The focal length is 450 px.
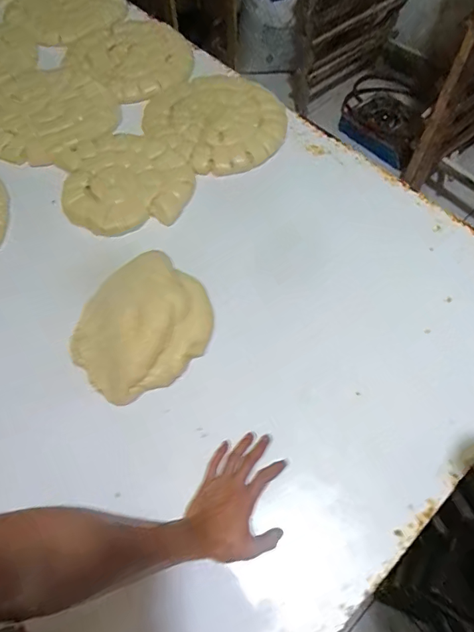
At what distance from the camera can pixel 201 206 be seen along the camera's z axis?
3.039 ft

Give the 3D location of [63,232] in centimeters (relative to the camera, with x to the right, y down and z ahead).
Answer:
(-34.4, -16.5, 88.6)

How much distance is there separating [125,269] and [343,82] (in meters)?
2.047

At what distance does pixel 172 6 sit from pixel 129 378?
6.598ft

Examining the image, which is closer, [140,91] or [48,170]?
[48,170]

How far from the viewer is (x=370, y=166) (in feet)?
3.231

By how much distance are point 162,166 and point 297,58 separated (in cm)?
152.4

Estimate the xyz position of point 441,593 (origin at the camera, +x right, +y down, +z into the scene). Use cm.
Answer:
(37.1, 50.3, 81.1)

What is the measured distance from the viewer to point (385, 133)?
209.2cm

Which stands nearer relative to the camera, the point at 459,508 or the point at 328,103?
the point at 459,508

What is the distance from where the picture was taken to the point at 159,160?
966 mm

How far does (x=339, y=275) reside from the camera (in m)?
0.833

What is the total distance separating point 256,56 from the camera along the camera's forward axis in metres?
2.179

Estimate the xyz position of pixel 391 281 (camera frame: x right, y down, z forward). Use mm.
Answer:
(285, -64, 825)

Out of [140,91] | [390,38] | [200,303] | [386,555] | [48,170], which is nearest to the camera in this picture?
[386,555]

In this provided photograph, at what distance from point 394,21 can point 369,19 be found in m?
0.240

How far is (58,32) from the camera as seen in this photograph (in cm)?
116.0

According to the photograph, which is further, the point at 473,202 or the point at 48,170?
the point at 473,202

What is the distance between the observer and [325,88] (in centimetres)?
233.1

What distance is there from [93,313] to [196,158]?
0.413 metres

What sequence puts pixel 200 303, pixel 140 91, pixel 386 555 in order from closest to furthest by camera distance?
pixel 386 555, pixel 200 303, pixel 140 91

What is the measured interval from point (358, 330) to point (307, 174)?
376 millimetres

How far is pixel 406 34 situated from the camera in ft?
7.445
